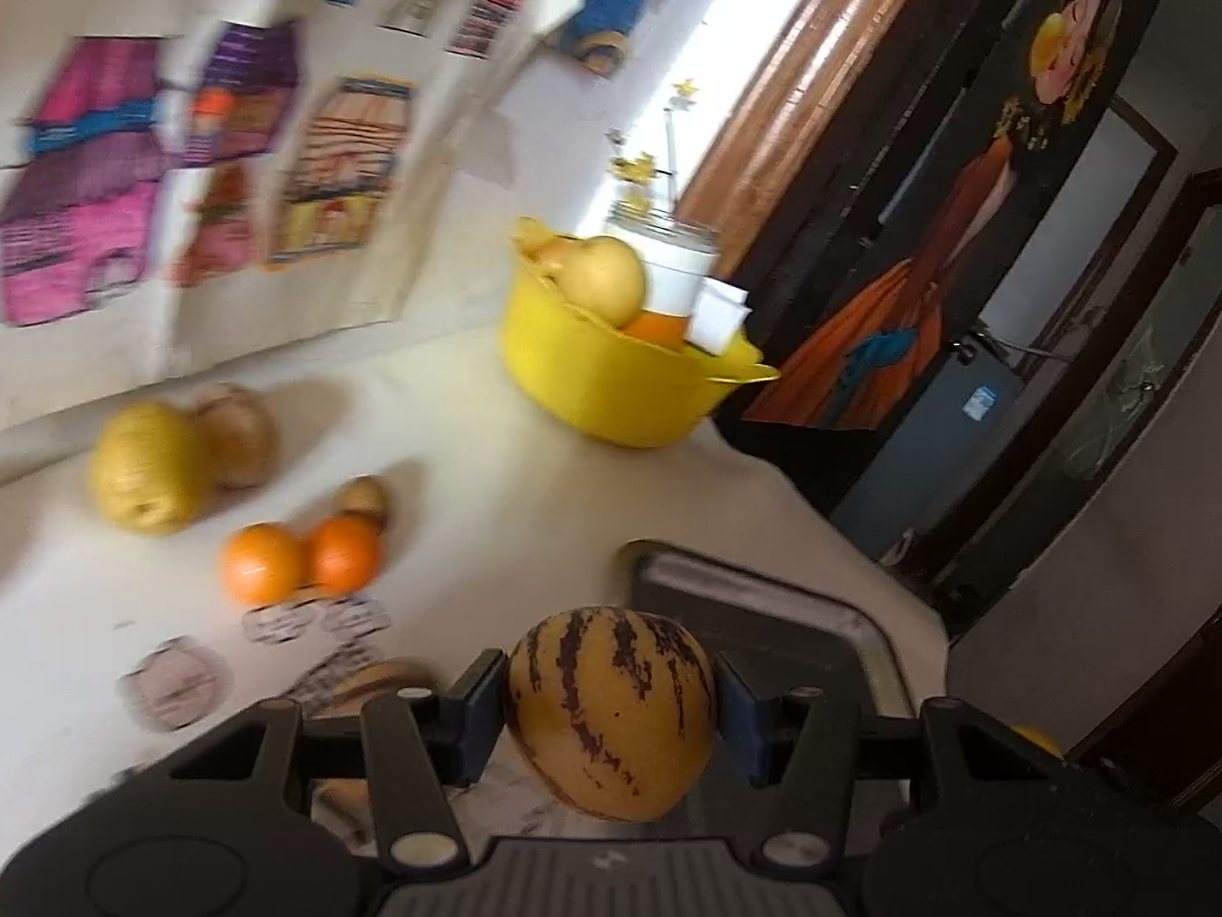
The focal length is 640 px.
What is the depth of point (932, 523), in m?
2.275
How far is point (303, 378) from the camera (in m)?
0.346
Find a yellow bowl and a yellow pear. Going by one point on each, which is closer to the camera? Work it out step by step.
Yellow bowl: pixel (630, 391), depth ≈ 40.5 cm
Yellow pear: pixel (150, 480), depth ≈ 19.0 cm
Compare the depths: 19.0 < 40.5
Answer: yellow pear
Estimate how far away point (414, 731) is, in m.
0.087
